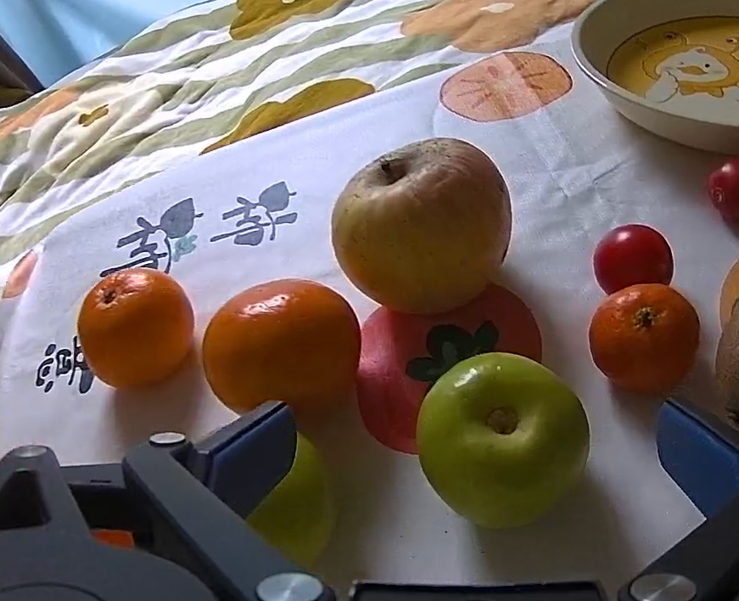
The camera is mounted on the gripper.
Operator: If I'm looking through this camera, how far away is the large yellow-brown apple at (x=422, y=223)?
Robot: 9.1 inches
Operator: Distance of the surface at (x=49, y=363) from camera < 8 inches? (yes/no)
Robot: no
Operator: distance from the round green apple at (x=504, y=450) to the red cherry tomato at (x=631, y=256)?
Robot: 3.9 inches
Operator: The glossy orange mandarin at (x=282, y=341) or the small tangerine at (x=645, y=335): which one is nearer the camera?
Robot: the small tangerine
